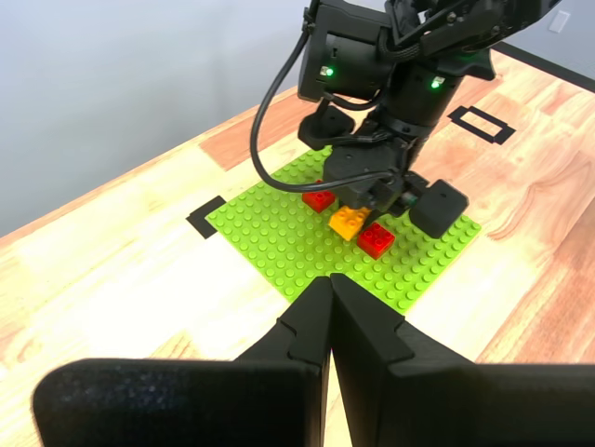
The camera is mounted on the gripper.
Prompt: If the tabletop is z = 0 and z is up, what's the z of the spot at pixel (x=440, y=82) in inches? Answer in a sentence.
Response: Relative to the tabletop, the height of the spot at pixel (x=440, y=82) is 8.2 in.

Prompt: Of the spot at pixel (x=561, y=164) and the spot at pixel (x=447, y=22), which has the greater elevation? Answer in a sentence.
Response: The one that's higher is the spot at pixel (x=447, y=22).

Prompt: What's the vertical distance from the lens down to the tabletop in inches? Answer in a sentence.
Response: The camera is 14.5 in above the tabletop.

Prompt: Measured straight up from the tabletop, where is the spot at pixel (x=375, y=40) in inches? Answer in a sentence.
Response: Relative to the tabletop, the height of the spot at pixel (x=375, y=40) is 9.1 in.

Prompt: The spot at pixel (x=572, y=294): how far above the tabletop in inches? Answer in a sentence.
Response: The spot at pixel (x=572, y=294) is 0.0 in above the tabletop.

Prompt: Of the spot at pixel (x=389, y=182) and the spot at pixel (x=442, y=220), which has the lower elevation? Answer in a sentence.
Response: Of the spot at pixel (x=389, y=182) and the spot at pixel (x=442, y=220), the spot at pixel (x=442, y=220) is lower.

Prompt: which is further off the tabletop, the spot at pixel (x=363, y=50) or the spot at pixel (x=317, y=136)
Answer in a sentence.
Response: Of the spot at pixel (x=363, y=50) and the spot at pixel (x=317, y=136), the spot at pixel (x=363, y=50) is higher.

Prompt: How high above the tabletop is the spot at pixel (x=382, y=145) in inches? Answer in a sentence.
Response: Measured up from the tabletop, the spot at pixel (x=382, y=145) is at 6.0 in.

